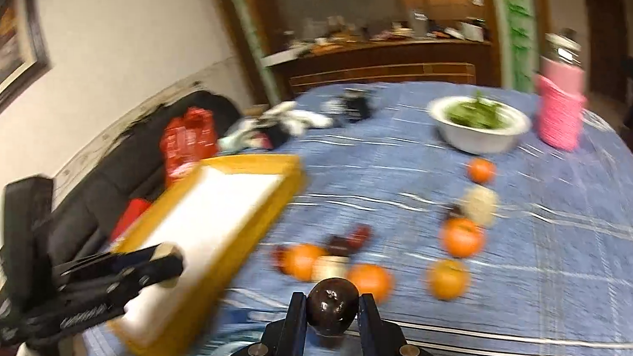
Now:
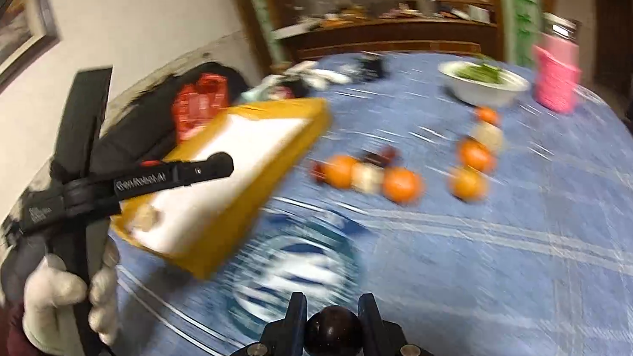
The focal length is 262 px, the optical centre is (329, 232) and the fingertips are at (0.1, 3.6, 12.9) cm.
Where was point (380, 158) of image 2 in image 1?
[348, 243]
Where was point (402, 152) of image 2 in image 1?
[377, 230]
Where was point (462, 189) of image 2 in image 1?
[440, 291]
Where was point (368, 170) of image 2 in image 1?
[332, 262]
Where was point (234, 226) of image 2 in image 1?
[195, 317]
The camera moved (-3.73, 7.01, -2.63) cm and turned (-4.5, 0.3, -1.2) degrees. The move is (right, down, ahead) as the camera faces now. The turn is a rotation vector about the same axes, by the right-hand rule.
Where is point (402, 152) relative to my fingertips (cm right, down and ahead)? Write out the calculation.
Match in image 1: (377, 230)
Lens distortion: too large to triangulate
Depth by eye ~ 29.1 cm
Right of the camera ~ 8.6 cm
Down from the camera ~ -9.4 cm
Offset = (right, down, depth) - fingertips = (8.6, -9.4, 29.1) - (0.1, 3.6, 12.9) = (8.5, -13.0, 16.2) cm
Between the fingers? no
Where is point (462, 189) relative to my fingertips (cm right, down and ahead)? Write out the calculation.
Match in image 1: (440, 291)
Lens distortion: too large to triangulate
Depth by eye ~ 21.1 cm
Right of the camera ~ 11.9 cm
Down from the camera ~ -3.8 cm
Offset = (right, down, depth) - fingertips = (11.9, -3.8, 21.1) - (0.1, 3.6, 12.9) = (11.8, -7.4, 8.2) cm
Between the fingers? no
